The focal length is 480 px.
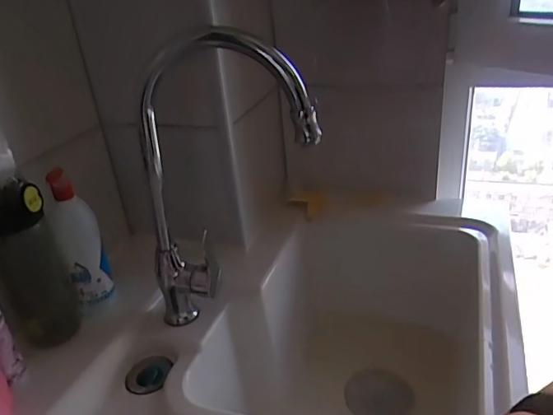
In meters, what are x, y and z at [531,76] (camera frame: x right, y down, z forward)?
(0.438, -0.224, 0.830)

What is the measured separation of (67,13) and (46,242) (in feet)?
1.088

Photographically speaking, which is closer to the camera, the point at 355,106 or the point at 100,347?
the point at 100,347

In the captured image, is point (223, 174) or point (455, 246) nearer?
point (223, 174)

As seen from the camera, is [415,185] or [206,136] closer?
[206,136]

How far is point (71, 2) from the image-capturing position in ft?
2.252

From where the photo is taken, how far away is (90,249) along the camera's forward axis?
66.3 centimetres

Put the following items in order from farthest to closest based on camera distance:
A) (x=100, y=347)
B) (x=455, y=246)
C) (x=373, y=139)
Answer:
(x=373, y=139) > (x=455, y=246) > (x=100, y=347)

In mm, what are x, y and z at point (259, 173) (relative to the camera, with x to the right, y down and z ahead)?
(-30, -62, 871)

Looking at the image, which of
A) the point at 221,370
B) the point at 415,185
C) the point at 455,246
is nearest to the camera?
the point at 221,370

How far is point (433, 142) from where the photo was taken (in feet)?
4.605

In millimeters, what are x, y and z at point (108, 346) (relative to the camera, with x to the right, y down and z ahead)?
(-233, 192, 668)

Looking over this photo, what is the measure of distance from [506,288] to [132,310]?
657mm

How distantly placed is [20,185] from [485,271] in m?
0.766

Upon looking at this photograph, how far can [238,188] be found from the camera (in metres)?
0.813

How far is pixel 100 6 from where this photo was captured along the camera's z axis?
2.232 ft

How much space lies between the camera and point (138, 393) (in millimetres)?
623

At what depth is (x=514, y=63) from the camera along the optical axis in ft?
2.655

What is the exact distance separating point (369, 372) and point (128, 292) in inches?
17.45

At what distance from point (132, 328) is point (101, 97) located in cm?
36.0

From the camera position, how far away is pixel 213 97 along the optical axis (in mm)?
702

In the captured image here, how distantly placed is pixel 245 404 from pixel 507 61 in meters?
0.706

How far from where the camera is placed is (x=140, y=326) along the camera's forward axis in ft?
2.244
